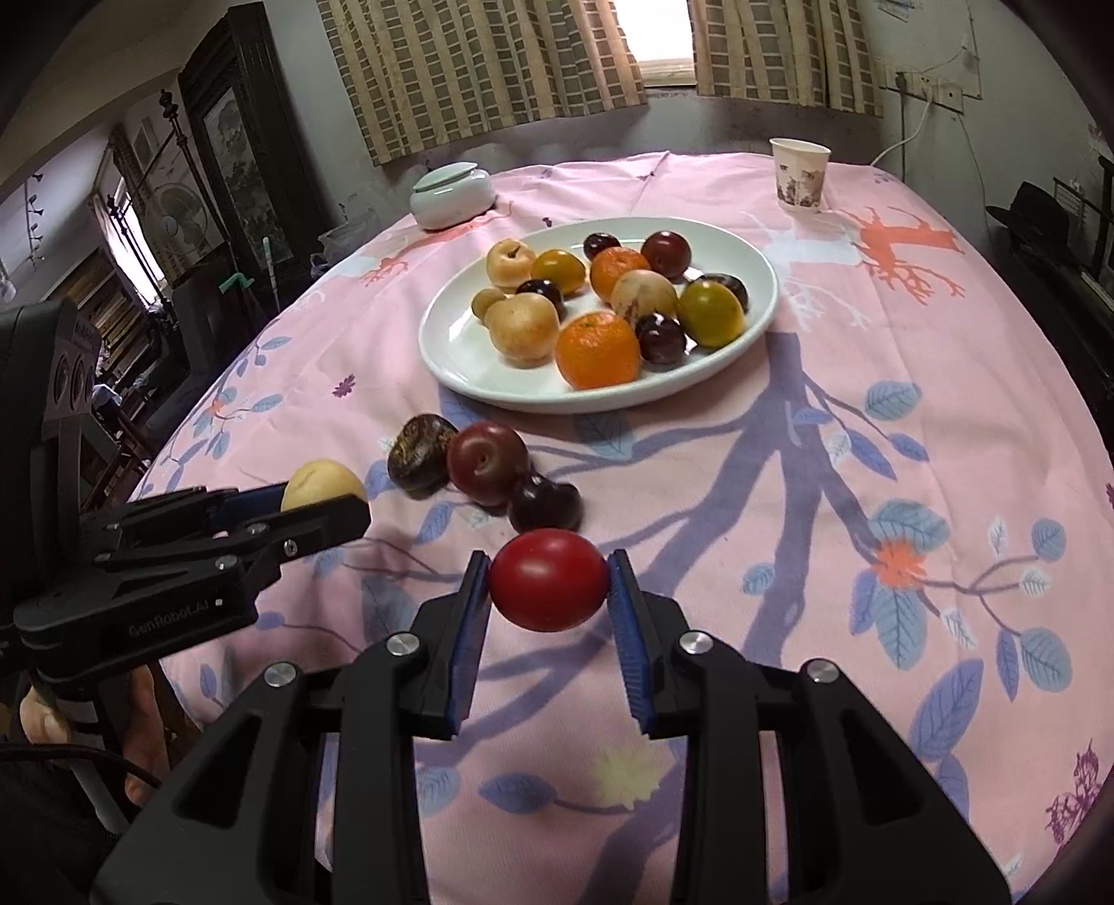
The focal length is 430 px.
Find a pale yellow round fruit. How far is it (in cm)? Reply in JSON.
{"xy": [322, 479], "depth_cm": 15.3}
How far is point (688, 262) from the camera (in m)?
0.290
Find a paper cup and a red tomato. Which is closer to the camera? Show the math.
Paper cup: at (798, 161), depth ≈ 32.3 cm
Red tomato: at (547, 579), depth ≈ 10.6 cm
Compare the depths: 10.6 < 32.3
Answer: red tomato
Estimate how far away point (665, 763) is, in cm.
11.6
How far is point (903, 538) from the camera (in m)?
0.137
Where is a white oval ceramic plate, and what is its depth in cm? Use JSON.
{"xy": [454, 344], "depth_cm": 30.3}
